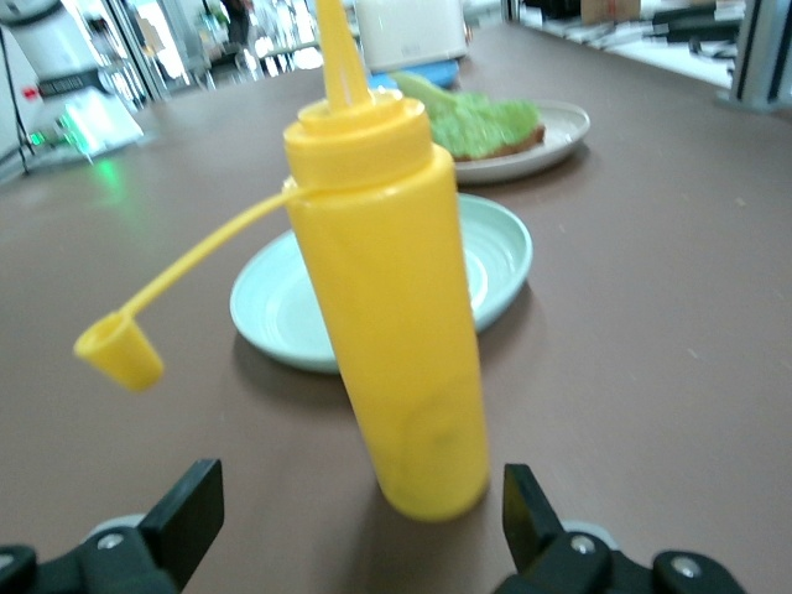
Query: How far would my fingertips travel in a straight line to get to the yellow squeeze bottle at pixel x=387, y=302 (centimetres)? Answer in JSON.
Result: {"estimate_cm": 7.1}
